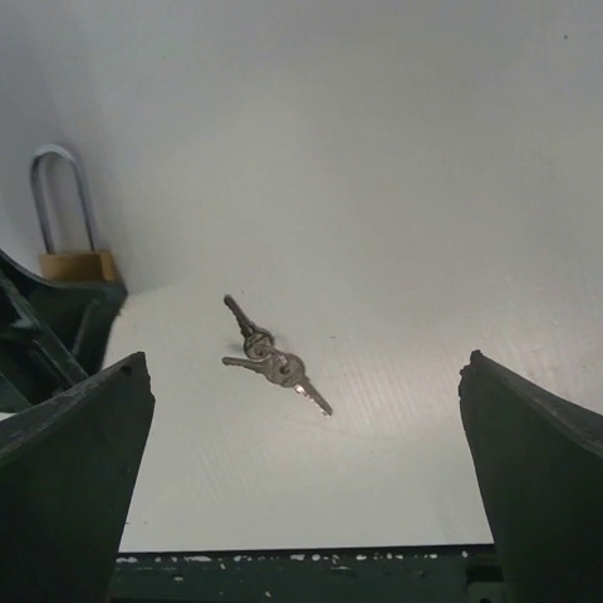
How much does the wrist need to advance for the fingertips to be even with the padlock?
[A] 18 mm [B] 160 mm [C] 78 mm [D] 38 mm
B
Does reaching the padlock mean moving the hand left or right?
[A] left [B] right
A
